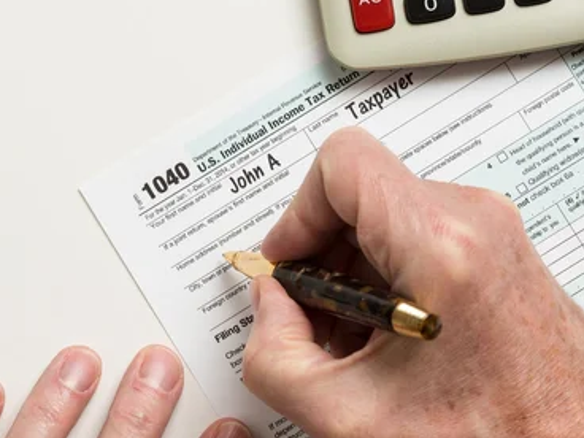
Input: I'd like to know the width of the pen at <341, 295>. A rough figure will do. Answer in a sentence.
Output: Edge to edge, the pen at <341, 295> spans 13 mm.
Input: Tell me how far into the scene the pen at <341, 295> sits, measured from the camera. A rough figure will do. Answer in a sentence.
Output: Measured from the camera, the pen at <341, 295> is 505 mm away.
